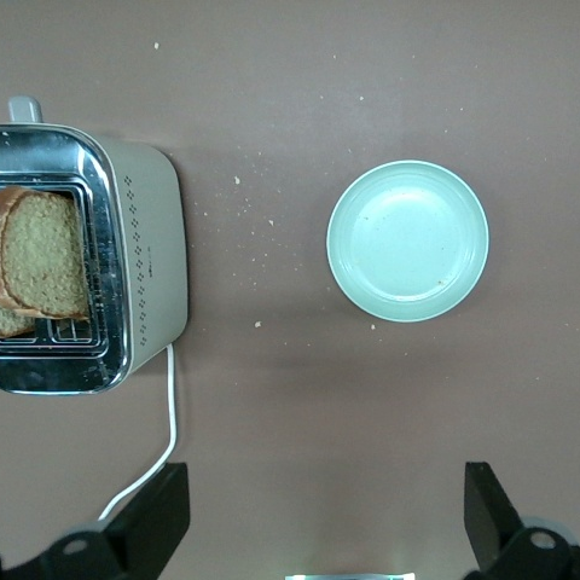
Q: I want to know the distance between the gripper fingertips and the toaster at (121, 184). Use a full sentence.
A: The gap between the jaw tips and the toaster at (121, 184) is about 36.9 centimetres.
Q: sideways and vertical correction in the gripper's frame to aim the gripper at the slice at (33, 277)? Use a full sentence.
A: The sideways and vertical offset from the gripper's axis to the slice at (33, 277) is 26.0 centimetres left and 5.7 centimetres up.
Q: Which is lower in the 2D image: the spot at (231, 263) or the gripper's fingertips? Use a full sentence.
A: The gripper's fingertips are lower in the 2D image.
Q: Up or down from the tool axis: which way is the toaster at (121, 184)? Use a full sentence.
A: For pointing at the toaster at (121, 184), the required vertical shift in the gripper's own frame is up.
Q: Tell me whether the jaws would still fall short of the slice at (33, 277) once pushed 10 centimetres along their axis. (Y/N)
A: Y
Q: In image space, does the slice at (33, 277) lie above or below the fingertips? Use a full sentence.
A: In the image, the slice at (33, 277) is above the fingertips.
